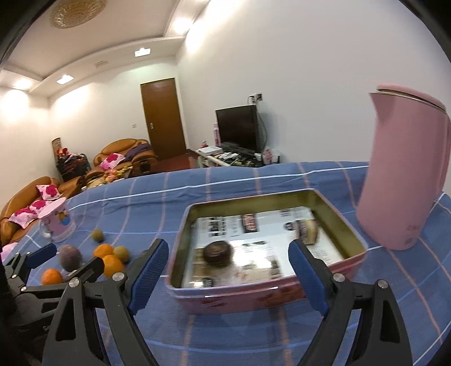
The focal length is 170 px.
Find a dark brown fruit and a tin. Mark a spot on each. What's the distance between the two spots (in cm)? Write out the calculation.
Dark brown fruit: pixel (217, 253), depth ≈ 19.2 cm
Tin: pixel (254, 298), depth ≈ 13.3 cm
Gap in the image plane ≈ 4.3 cm
Depth gap = 19.2 - 13.3 = 5.9 cm
Total distance = √(gap in the image plane² + depth gap²) = √(4.3² + 5.9²) = 7.3 cm
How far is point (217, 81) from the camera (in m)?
2.05
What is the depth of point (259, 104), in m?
1.50
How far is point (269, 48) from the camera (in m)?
1.06
